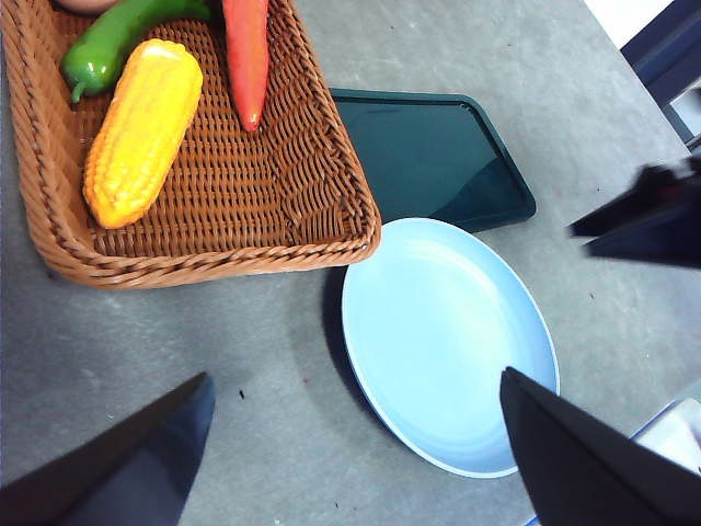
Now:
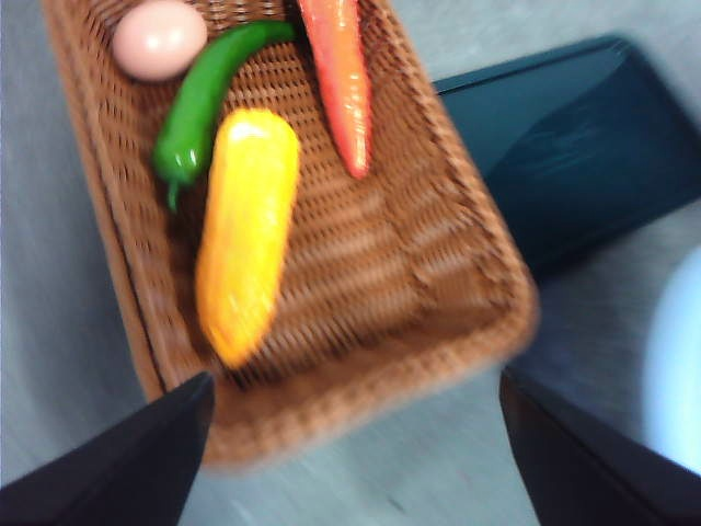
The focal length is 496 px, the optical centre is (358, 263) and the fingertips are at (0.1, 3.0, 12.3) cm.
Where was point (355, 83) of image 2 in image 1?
[258, 54]
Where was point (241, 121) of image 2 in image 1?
[155, 45]
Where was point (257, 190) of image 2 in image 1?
[162, 96]
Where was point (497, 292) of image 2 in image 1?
[355, 224]
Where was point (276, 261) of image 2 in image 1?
[169, 154]
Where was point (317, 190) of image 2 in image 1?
[212, 133]
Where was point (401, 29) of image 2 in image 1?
[302, 25]
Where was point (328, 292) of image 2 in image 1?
[210, 210]
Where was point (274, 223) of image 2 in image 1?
[173, 122]
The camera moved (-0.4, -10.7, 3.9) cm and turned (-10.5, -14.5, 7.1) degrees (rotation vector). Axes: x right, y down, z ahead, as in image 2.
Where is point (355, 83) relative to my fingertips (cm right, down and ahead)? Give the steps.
In image 1: (258, 54)
Lens distortion: small
Corrected for the turn = (258, 54) rotated by (10.5, 14.5, -7.1) degrees = (349, -48)
Disparity in y = -48 - 83 = -131 px
Pixels from centre = -48 - 263 = -311 px
Depth = (focal length * move down - pixels from centre * move ahead) / disparity = (496 * (-10.7) - (-311) * 3.9) / (-131) = (-5307.2 - (-1212.9)) / (-131) = -4094.3 / (-131) = 31.3 cm
Right of the camera = (x - centre x) * depth / focal length = (355 - 358) * 31.3 / 496 = -0.2 cm
Down from the camera = (y - centre y) * depth / focal length = (83 - 263) * 31.3 / 496 = -11.4 cm
From the fingertips = (right, down, depth) - fingertips = (-0.2, -11.4, 31.3) - (0.1, 3.0, 12.3) = (-0.3, -14.4, 19.0) cm
Between the fingers? no
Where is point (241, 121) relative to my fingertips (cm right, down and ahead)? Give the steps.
In image 1: (155, 45)
Lens distortion: small
Corrected for the turn = (155, 45) rotated by (10.5, 14.5, -7.1) degrees = (247, -31)
Disparity in y = -31 - 121 = -152 px
Pixels from centre = -31 - 263 = -294 px
Depth = (focal length * move down - pixels from centre * move ahead) / disparity = (496 * (-10.7) - (-294) * 3.9) / (-152) = (-5307.2 - (-1146.6)) / (-152) = -4160.6 / (-152) = 27.4 cm
Right of the camera = (x - centre x) * depth / focal length = (241 - 358) * 27.4 / 496 = -6.5 cm
Down from the camera = (y - centre y) * depth / focal length = (121 - 263) * 27.4 / 496 = -7.8 cm
From the fingertips = (right, down, depth) - fingertips = (-6.5, -7.8, 27.4) - (0.1, 3.0, 12.3) = (-6.6, -10.8, 15.1) cm
Between the fingers? no
